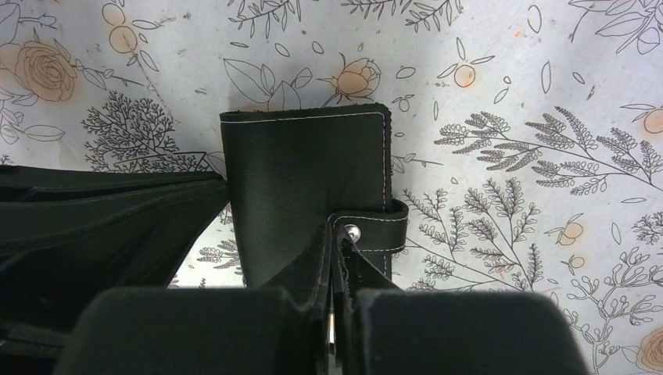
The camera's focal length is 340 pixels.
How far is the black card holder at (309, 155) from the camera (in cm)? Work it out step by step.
Physical span ≈ 7.5 cm
Edge pixels: (231, 200), (391, 188)
Span in the image = √((391 − 231)² + (200 − 188)²) = 160 px
Depth = focal length × physical span / span in the image = 340 × 7.5 / 160 = 15.9 cm
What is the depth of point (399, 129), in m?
0.157
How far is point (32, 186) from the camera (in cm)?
10.7
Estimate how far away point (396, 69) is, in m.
0.147
